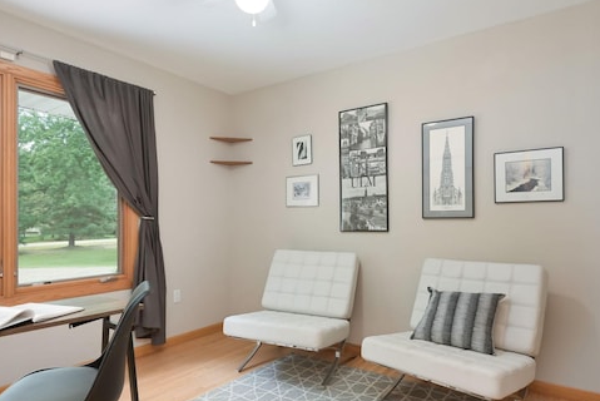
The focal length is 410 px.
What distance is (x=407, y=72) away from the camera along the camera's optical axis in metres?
3.36

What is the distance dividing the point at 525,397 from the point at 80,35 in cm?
392

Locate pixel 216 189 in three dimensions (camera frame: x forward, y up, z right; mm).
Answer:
(4255, 108, -884)

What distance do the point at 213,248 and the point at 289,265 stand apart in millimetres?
981

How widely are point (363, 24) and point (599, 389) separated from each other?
285cm

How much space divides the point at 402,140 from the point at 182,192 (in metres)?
2.08

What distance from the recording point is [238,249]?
435 centimetres

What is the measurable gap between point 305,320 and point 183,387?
100 centimetres

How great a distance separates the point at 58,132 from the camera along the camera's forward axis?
306cm

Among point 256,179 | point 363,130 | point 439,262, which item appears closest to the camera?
point 439,262

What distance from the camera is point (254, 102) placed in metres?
4.30

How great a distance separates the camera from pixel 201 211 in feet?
13.4

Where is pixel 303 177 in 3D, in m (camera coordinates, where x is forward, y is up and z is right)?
(3.88, 0.22, 0.03)

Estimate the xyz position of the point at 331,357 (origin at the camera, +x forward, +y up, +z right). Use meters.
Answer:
(3.47, -1.36, 0.27)

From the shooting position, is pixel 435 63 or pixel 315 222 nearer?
pixel 435 63

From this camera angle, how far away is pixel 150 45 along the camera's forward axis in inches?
129

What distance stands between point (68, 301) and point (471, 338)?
2.19m

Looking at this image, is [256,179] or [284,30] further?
[256,179]

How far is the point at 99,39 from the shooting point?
10.3 ft

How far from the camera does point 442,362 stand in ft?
7.22

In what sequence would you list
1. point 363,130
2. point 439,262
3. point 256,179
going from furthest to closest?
point 256,179 → point 363,130 → point 439,262

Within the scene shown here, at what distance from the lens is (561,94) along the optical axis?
2704mm
